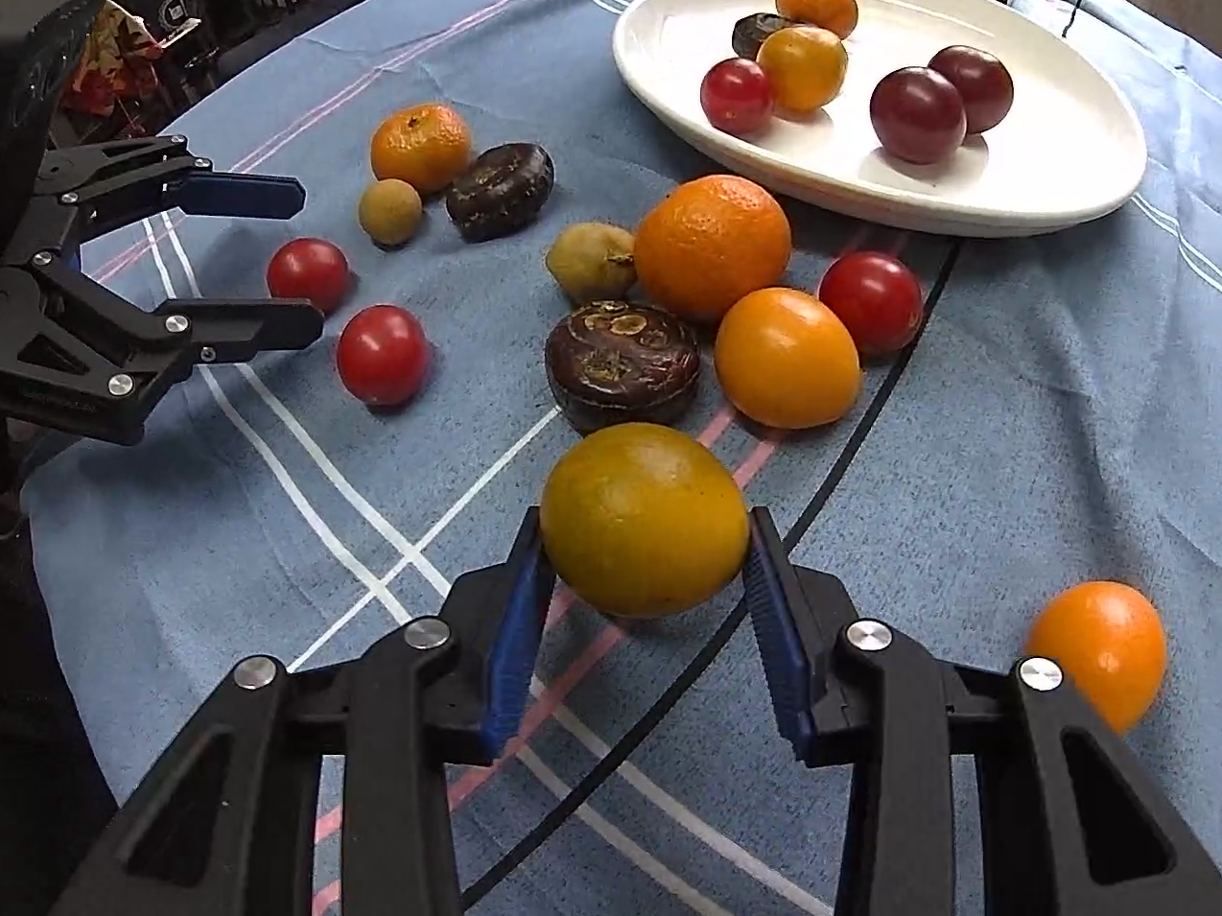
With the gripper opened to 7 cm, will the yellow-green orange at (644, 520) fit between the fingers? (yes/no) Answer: Yes
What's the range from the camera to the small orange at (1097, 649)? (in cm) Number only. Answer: 9
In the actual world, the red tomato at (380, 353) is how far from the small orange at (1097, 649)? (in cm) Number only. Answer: 19
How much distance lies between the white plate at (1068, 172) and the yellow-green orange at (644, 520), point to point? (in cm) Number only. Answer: 24
